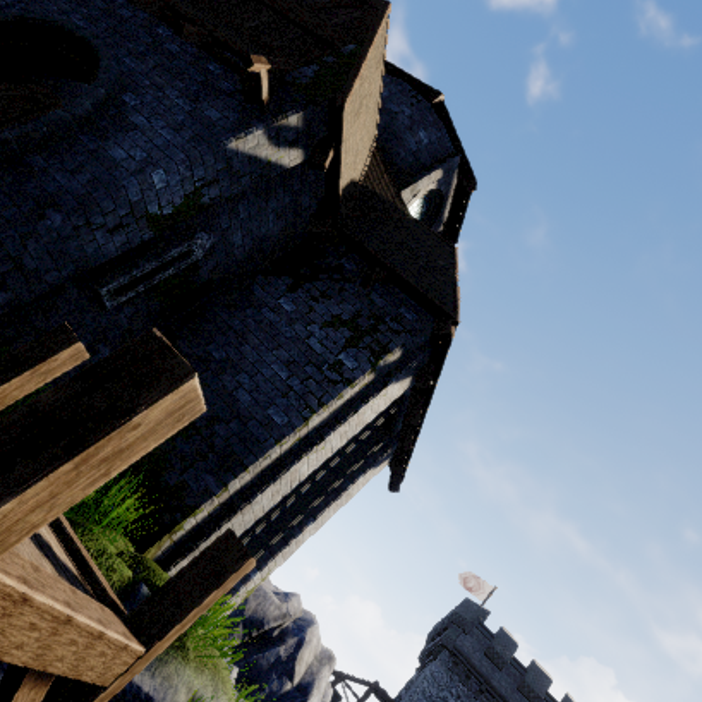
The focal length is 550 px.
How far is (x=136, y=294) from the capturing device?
8.53 meters

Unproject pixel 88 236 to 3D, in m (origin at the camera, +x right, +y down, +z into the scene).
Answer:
(-3.31, -1.48, 6.96)

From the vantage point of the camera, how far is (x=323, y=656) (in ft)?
50.0

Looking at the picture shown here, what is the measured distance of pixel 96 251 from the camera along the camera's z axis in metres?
7.21

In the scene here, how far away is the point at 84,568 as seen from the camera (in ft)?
15.8

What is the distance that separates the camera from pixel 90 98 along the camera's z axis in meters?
7.49

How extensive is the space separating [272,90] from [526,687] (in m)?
37.6

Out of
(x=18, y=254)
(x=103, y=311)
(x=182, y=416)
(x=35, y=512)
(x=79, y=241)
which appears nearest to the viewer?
(x=35, y=512)

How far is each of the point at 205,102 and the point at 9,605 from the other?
7.32m

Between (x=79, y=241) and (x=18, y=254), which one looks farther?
(x=79, y=241)

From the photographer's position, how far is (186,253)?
8.62m

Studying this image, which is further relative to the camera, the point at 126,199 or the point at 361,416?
the point at 361,416

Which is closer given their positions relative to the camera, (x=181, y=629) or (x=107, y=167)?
(x=181, y=629)

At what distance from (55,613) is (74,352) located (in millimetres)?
3676

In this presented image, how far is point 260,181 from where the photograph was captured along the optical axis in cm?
845

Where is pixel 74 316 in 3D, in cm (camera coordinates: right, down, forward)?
(-394, -53, 798)

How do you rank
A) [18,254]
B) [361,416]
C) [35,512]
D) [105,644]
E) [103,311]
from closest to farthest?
[35,512], [105,644], [18,254], [103,311], [361,416]

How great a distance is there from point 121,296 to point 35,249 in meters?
1.70

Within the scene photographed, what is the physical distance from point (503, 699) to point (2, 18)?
130ft

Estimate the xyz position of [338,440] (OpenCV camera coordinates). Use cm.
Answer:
(-21, 150, 970)

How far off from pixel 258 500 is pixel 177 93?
248 inches

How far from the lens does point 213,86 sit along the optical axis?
8.27 metres

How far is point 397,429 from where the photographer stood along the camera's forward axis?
1271 centimetres
